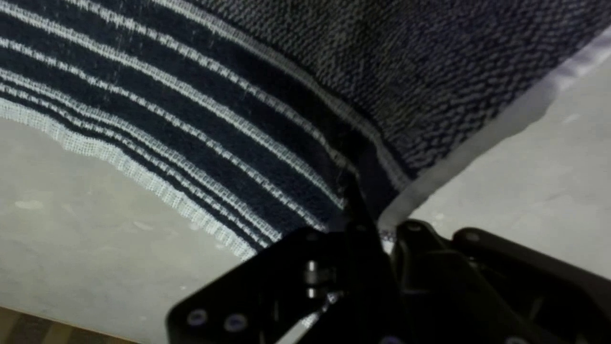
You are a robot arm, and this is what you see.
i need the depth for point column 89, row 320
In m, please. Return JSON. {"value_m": 0.387}
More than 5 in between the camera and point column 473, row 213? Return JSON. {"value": true}
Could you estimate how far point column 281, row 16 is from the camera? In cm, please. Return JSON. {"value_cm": 18.9}
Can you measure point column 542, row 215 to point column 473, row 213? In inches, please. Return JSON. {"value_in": 2.1}
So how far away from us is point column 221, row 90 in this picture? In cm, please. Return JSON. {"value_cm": 21.4}
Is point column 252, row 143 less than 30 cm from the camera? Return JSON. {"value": true}
